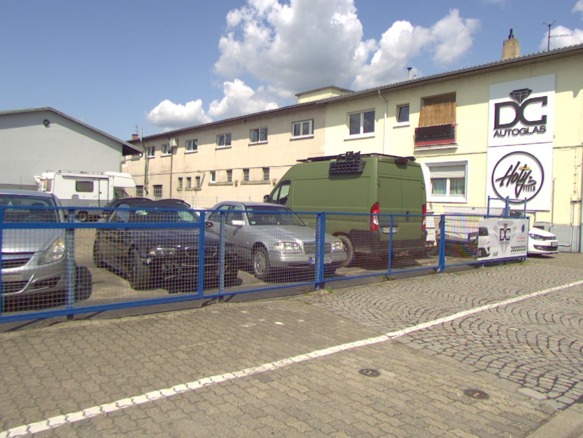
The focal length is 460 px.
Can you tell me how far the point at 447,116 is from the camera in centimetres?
2099

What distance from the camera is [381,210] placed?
10315 mm

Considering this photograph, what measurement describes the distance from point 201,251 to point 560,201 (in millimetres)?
16422

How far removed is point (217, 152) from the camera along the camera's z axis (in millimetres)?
34784

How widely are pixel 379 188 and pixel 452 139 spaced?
40.1ft

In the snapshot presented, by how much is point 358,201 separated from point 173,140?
31.4 metres

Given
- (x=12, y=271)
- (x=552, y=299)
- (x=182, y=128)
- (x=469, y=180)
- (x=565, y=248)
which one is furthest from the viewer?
(x=182, y=128)

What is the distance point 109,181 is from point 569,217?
22.9 meters

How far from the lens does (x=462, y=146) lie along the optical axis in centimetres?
2071

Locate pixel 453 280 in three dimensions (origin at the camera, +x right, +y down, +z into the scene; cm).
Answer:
(320, 116, 937)

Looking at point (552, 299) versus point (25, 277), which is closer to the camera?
point (25, 277)

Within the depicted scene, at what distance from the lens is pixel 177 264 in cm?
693

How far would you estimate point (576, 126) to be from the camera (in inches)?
691

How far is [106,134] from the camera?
33.2 metres

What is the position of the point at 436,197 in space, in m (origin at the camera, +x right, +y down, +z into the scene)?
(6.66, -0.96, 21.68)

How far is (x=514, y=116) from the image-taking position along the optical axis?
19043mm

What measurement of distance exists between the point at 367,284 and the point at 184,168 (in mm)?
31990

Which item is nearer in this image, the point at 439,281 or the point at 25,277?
the point at 25,277

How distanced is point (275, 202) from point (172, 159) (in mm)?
31349

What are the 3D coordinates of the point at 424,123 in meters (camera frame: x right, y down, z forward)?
(6.18, -4.27, 21.82)

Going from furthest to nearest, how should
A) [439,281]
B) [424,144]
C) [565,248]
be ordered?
[424,144] → [565,248] → [439,281]

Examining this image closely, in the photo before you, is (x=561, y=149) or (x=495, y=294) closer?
(x=495, y=294)

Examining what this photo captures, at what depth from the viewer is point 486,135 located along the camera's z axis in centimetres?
1992
